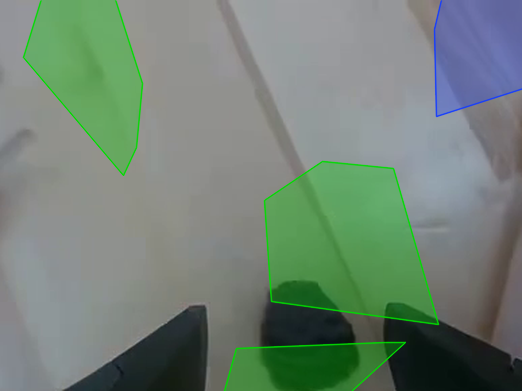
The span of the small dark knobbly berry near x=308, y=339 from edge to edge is 2.5 centimetres.
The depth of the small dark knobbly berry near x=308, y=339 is 11.4 centimetres.
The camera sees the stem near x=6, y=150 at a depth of 13.5 centimetres.
